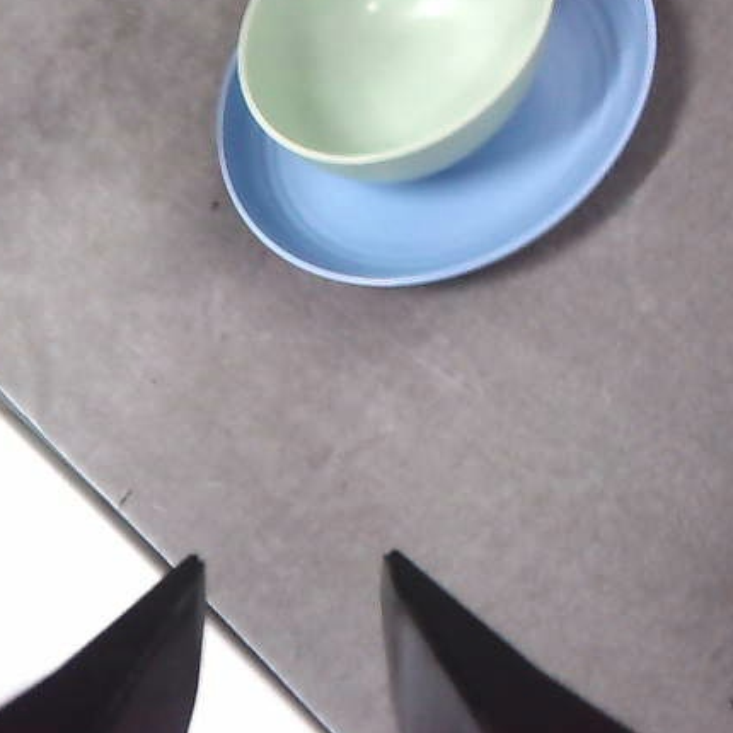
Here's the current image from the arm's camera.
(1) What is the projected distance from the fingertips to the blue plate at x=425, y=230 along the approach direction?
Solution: About 254 mm along the axis.
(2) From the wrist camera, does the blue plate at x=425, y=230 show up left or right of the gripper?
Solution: My answer: right.
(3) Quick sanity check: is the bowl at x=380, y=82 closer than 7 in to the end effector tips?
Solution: No
